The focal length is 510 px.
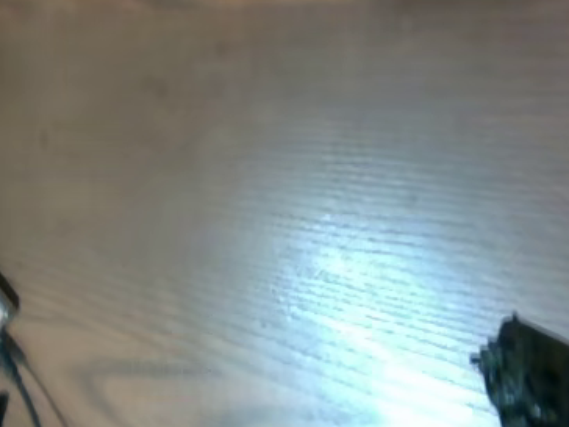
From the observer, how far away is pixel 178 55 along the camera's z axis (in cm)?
22.3

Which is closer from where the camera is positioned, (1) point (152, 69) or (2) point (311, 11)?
(2) point (311, 11)

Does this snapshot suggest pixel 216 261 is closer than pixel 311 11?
No

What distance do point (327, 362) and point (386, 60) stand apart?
0.14 m

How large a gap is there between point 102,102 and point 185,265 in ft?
0.30

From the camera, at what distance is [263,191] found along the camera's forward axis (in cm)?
22.7

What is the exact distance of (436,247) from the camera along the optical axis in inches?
8.15

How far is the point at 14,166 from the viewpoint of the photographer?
28.1 centimetres

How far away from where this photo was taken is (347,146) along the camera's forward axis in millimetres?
208

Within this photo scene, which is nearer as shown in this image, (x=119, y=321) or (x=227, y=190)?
(x=227, y=190)

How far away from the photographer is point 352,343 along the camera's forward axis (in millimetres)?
232

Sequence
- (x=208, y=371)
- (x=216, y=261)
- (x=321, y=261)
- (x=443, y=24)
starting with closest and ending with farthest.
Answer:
(x=443, y=24) < (x=321, y=261) < (x=216, y=261) < (x=208, y=371)

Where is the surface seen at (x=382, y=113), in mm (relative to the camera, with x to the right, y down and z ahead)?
(37, -38, 199)

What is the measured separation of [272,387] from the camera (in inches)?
10.04

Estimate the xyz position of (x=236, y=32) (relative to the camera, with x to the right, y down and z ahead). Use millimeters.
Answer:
(-20, -77, 211)

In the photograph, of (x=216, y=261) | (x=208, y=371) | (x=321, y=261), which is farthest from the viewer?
(x=208, y=371)

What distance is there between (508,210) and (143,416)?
22.9cm

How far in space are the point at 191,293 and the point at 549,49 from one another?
0.18 m

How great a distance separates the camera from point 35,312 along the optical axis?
0.31m

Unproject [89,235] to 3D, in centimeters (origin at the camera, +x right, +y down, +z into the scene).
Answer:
(-10.9, 1.2, 27.4)

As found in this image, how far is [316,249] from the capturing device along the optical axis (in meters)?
0.23

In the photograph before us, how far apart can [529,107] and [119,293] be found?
0.21m

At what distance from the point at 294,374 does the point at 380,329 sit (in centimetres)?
5.1
